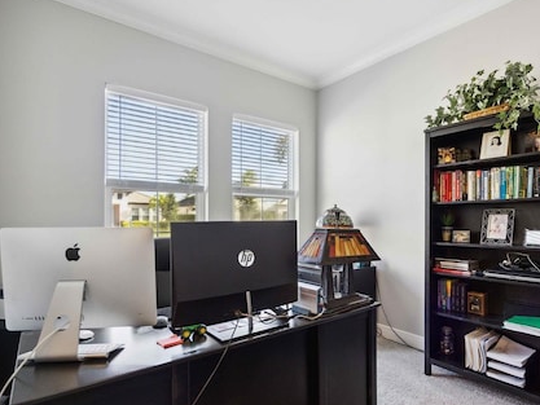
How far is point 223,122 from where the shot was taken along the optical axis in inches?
146

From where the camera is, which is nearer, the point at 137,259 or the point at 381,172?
the point at 137,259

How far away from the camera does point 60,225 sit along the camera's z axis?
2.96 m

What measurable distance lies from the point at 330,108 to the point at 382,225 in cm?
164

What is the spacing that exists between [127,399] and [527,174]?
253 cm

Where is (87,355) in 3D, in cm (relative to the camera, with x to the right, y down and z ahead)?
(-64, 55, 131)

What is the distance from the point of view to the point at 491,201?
220cm

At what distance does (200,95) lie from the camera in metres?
3.60

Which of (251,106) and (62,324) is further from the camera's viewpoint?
(251,106)

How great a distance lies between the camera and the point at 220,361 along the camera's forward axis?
142 centimetres

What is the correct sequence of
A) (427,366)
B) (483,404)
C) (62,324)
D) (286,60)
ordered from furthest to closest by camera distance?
(286,60) > (427,366) > (483,404) > (62,324)

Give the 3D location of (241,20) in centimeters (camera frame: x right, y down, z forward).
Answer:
(-22, -161, 315)

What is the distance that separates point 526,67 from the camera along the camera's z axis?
200cm

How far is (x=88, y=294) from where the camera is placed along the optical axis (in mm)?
1357

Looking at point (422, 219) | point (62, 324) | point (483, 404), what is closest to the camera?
point (62, 324)

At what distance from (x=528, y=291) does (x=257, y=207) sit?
275 centimetres

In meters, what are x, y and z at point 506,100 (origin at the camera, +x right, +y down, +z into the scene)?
(1.60, -0.69, 2.09)

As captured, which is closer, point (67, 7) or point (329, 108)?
point (67, 7)

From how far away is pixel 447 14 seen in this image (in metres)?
2.78

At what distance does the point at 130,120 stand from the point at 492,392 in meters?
3.67

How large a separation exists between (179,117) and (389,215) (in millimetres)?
2298

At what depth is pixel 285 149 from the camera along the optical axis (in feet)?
13.9

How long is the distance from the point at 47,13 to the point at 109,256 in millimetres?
2531
